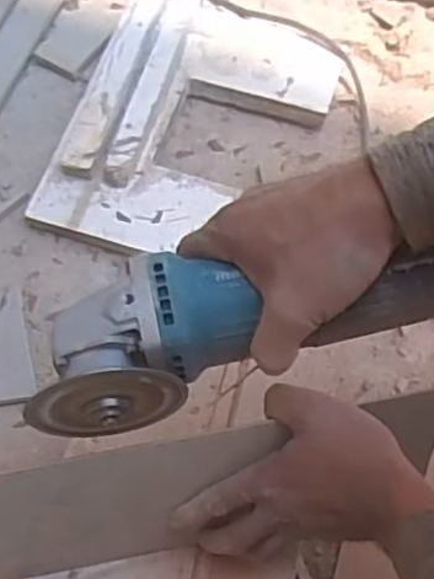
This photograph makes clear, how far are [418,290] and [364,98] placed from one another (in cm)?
51.7

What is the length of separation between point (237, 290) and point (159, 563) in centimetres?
23.5

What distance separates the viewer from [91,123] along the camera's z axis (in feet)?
2.58

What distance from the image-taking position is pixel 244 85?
85.6 cm

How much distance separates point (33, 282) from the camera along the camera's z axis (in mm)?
737

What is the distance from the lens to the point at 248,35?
0.89 metres

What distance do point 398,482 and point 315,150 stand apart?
1.666ft

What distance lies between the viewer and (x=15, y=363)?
2.223 ft

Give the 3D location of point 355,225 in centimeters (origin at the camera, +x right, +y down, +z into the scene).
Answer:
(6.5, -2.8, 36.4)

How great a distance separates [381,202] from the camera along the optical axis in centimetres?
36.1

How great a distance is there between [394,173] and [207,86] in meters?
0.53

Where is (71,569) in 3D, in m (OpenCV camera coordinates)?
(-0.107, 0.206, 0.512)

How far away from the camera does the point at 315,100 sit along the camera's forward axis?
2.795ft

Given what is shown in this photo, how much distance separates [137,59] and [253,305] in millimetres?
518

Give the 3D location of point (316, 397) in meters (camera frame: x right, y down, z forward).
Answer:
(0.059, 0.065, 0.435)

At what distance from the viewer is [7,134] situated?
2.728 ft

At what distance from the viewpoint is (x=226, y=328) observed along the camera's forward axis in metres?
0.40

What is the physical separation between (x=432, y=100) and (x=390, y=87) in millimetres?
49
